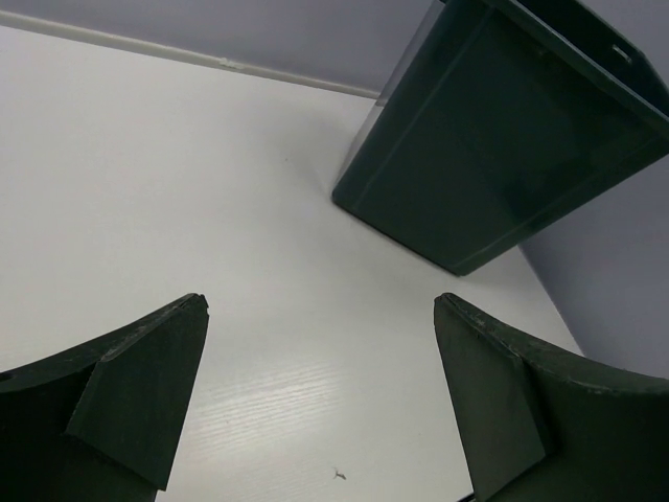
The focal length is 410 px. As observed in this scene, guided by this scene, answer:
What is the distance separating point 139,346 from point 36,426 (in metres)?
0.034

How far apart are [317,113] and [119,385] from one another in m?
0.699

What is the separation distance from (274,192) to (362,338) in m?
0.234

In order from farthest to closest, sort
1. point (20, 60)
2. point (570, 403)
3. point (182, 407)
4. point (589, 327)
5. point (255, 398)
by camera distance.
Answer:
point (589, 327)
point (20, 60)
point (255, 398)
point (182, 407)
point (570, 403)

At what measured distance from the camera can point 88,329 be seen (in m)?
0.372

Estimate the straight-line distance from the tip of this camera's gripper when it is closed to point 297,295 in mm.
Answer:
355

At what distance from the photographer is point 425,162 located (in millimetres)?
510

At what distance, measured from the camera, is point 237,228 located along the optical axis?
51.2 centimetres

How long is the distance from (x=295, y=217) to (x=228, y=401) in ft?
0.866

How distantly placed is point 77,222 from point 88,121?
0.152 m

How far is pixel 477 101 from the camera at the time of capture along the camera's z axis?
1.423ft

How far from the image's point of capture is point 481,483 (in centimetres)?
10.5

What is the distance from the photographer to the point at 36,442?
66 mm

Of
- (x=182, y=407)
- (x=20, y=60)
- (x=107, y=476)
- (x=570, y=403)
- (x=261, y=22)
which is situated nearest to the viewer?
(x=570, y=403)

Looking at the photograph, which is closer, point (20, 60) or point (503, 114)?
point (503, 114)

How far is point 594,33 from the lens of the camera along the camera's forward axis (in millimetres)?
564

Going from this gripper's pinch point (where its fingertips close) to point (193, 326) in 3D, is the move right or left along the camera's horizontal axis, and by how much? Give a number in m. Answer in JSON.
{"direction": "left", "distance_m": 0.042}

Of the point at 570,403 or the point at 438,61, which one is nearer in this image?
the point at 570,403

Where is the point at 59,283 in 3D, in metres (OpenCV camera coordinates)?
(-0.262, 0.025, 0.380)

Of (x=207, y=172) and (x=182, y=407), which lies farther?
(x=207, y=172)

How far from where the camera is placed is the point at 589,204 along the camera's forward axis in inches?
29.13

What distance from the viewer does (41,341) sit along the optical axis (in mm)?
349

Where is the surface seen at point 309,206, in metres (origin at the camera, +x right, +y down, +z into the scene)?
(-0.040, -0.073, 0.593)

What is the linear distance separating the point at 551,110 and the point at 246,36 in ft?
1.670

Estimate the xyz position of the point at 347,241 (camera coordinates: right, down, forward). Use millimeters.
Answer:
(15, -23, 591)

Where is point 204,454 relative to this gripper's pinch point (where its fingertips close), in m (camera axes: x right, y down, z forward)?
(-0.113, 0.160, 0.213)

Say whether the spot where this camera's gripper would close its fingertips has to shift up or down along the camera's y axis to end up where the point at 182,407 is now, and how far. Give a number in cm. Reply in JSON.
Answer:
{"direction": "down", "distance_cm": 3.1}
